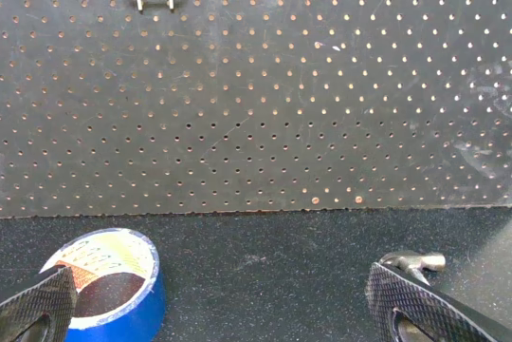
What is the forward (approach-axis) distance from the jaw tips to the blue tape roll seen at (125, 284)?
12.4 cm
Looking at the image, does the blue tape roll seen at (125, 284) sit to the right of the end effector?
no
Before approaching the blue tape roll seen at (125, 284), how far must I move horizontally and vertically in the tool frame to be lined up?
8.9 cm left and 14.6 cm down
